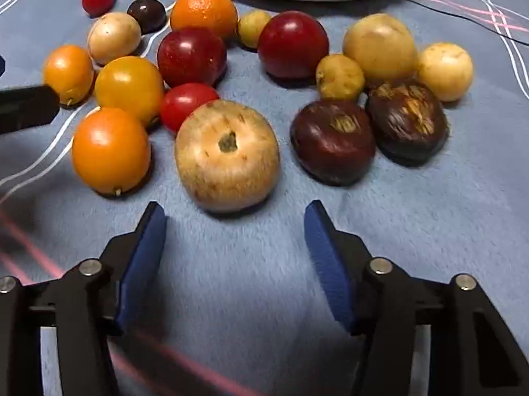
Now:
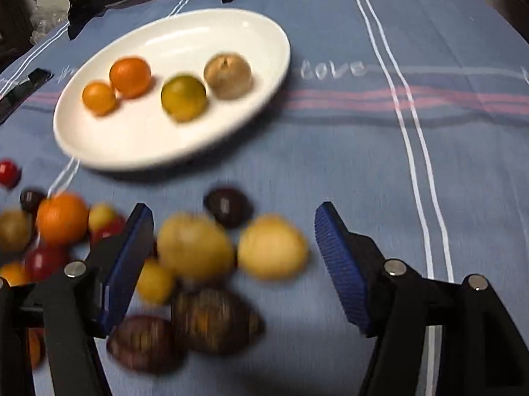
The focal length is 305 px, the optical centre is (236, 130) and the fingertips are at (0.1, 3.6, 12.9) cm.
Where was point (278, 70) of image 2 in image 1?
out of view
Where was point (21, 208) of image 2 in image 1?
[128, 15]
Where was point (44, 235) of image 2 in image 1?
[180, 23]
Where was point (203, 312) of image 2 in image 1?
[413, 99]
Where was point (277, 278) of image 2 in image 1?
[453, 93]
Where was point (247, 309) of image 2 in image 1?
[440, 111]
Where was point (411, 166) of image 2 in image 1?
[511, 57]
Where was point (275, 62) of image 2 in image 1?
out of view
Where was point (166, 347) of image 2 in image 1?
[369, 138]
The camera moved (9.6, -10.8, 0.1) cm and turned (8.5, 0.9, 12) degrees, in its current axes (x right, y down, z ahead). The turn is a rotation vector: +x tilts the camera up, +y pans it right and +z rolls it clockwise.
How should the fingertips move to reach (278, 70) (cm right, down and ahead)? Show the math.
Same point in image 1: out of view, so can't triangulate
Depth by eye ≈ 25.4 cm
Right of the camera = (x − centre x) × depth / focal length = (278 − 236) × 25.4 / 305 = 3.5 cm
Down from the camera = (y − centre y) × depth / focal length = (70 − 130) × 25.4 / 305 = -5.0 cm
From the fingertips = (right, down, depth) − fingertips = (3.5, -5.0, 25.4) − (0.1, 3.6, 12.9) = (3.4, -8.6, 12.5) cm
Would the fingertips close on that exact spot? no
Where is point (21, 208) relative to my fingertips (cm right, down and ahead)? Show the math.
Same point in image 1: (128, 15)
Lens distortion: too large to triangulate
Depth by eye ≈ 22.1 cm
Right of the camera ≈ -19.7 cm
Down from the camera ≈ 7.1 cm
From the fingertips = (right, down, depth) − fingertips = (-19.7, 7.1, 22.1) − (0.1, 3.6, 12.9) = (-19.8, 3.5, 9.2) cm
Would the fingertips close on that exact spot? no
